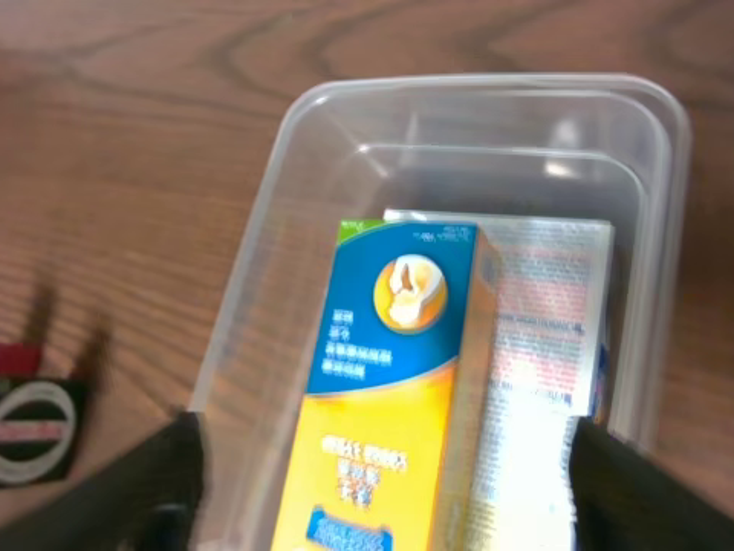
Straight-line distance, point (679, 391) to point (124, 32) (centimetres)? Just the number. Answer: 48.1
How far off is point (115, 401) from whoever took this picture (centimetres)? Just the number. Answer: 31.8
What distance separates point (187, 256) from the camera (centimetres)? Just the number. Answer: 32.5
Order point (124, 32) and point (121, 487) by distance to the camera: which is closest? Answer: point (121, 487)
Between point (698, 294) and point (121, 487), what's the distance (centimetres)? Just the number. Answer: 21.2
